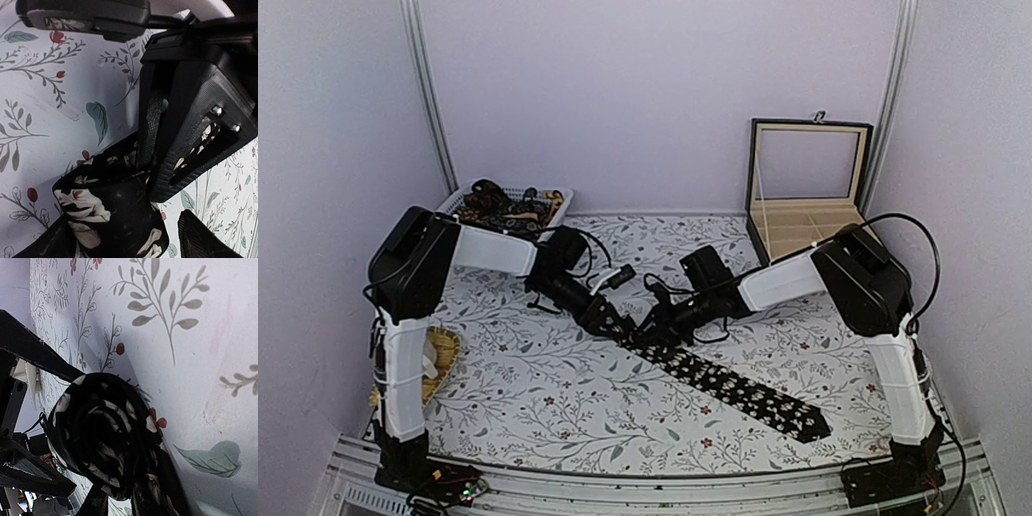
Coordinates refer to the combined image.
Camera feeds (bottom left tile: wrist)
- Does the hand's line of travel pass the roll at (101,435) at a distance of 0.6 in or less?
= no
